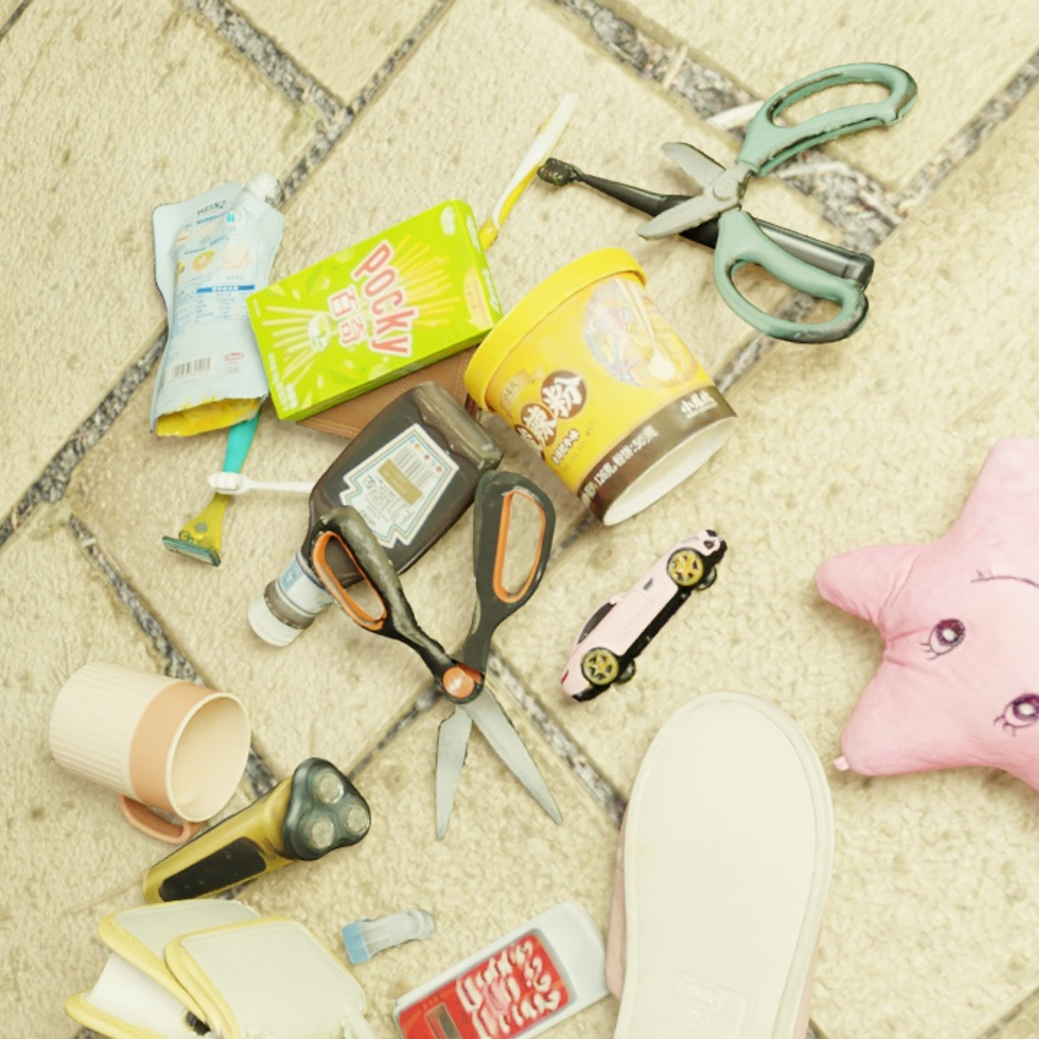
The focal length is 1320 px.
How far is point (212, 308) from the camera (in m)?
0.893
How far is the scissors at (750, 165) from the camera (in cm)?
72.6
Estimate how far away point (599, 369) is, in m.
0.680
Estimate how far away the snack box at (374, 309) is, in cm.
81.4
